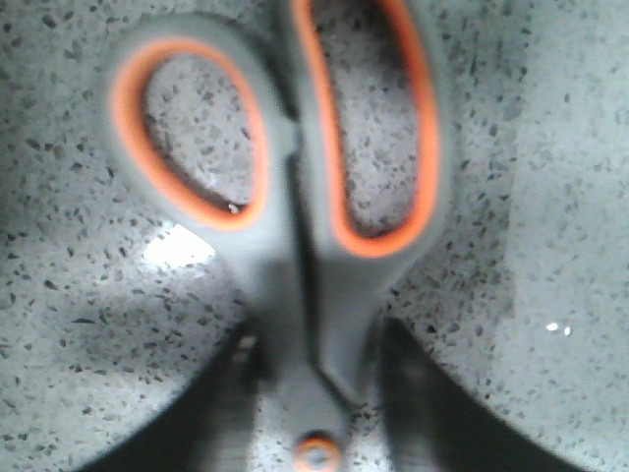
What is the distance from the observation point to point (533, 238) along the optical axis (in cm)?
12.5

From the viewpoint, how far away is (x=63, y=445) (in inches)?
5.27

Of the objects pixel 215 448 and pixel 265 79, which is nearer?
pixel 215 448

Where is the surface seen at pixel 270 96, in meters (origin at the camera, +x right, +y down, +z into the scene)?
(-0.011, -0.029, 0.110)

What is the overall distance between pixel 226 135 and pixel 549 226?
0.09 m

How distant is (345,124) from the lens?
0.12 m

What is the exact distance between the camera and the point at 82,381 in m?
0.13

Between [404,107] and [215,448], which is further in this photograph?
[404,107]

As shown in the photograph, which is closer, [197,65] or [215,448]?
[215,448]

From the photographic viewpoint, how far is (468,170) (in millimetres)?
122

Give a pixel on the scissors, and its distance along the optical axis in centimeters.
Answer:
(296,226), 11.4 centimeters

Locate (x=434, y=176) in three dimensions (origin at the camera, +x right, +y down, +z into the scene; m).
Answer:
(0.028, -0.012, 0.115)

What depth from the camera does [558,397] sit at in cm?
13.3

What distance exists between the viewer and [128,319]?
5.03 inches

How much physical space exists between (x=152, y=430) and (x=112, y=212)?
67 millimetres

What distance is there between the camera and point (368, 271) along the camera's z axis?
0.378 feet

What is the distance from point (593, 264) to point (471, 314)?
34mm
